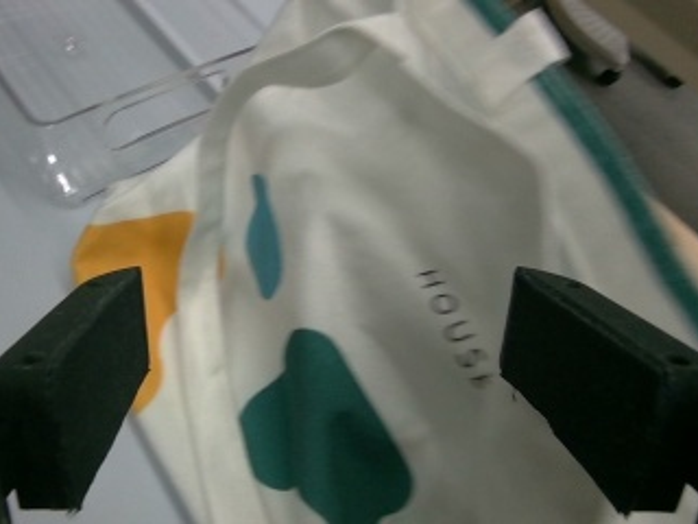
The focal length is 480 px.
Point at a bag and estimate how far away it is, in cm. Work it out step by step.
Pixel: (339, 322)
Endpoints: (151, 440), (625, 161)
Apparent span = √((625 − 151)² + (440 − 161)²) = 550 px
Physical span ≈ 23.7 cm
Depth = focal length × physical span / apparent span = 480 × 23.7 / 550 = 20.7 cm
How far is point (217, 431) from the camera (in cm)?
23.8
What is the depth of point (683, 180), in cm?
149.9
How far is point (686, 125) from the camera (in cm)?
164.8
